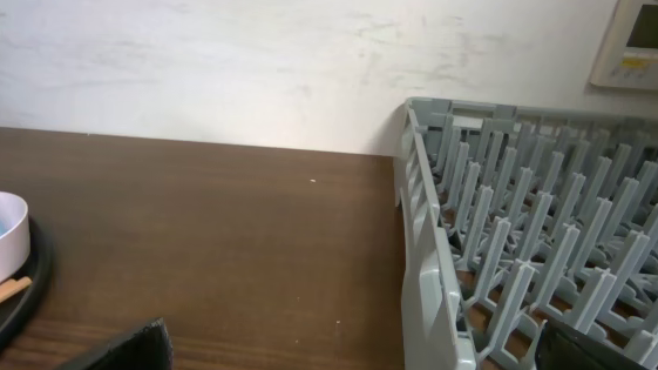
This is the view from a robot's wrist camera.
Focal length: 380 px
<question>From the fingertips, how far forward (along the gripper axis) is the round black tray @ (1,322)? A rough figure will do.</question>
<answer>15 centimeters.</answer>
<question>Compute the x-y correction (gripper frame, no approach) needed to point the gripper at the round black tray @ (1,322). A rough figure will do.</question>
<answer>Left by 27 centimeters, down by 14 centimeters.</answer>
